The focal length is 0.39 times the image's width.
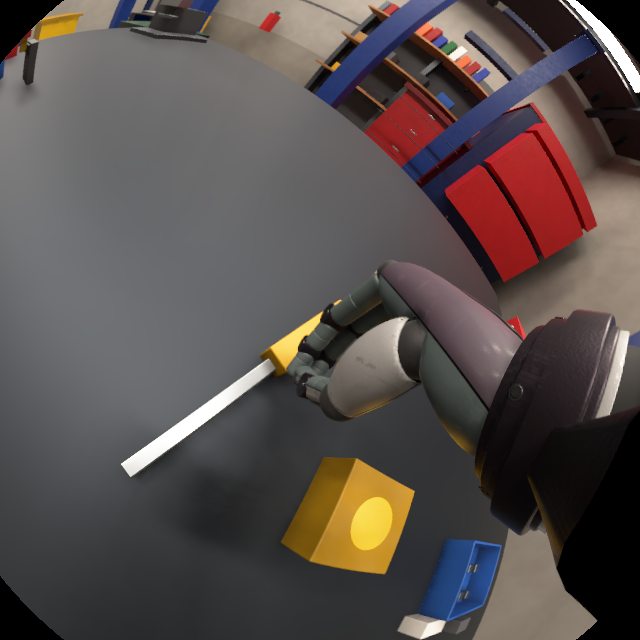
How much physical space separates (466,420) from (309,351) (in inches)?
5.25

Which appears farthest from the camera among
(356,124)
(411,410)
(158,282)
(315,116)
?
(356,124)

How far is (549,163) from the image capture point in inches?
55.94

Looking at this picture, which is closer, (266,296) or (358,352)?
(358,352)

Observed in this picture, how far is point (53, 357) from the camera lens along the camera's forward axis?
0.123 metres

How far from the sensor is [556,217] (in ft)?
5.667

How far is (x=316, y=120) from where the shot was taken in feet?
2.452

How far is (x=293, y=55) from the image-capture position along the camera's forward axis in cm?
318.3

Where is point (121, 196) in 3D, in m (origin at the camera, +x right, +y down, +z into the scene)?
(-0.250, -0.155, 0.212)

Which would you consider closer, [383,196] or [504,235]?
[383,196]

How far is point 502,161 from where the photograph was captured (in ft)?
5.654

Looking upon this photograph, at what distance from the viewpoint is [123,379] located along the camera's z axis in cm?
16.2

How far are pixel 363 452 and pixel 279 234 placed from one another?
0.324 metres

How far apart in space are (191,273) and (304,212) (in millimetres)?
247

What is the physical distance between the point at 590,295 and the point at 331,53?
619.0 cm

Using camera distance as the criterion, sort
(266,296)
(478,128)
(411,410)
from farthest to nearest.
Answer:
(478,128), (411,410), (266,296)

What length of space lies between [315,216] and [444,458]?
512 millimetres

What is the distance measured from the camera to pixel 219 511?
0.161 m

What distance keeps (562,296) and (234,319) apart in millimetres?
3633

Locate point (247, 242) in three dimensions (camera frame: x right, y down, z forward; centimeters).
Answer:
(-9.6, -10.3, 30.7)

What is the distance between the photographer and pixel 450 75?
2.451 meters

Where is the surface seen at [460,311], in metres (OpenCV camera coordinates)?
(0.045, -0.003, 0.070)

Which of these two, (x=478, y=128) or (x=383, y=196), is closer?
(x=383, y=196)
